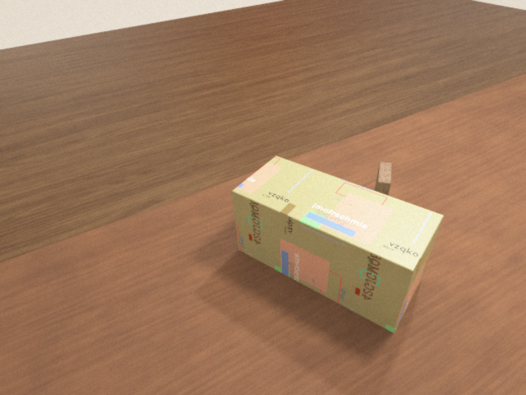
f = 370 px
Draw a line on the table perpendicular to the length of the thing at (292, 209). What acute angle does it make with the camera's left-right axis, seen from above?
Approximately 52 degrees
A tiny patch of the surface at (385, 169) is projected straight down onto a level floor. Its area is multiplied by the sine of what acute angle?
Approximately 90 degrees
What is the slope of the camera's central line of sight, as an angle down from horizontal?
Approximately 39 degrees
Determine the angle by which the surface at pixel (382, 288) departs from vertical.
Approximately 0 degrees
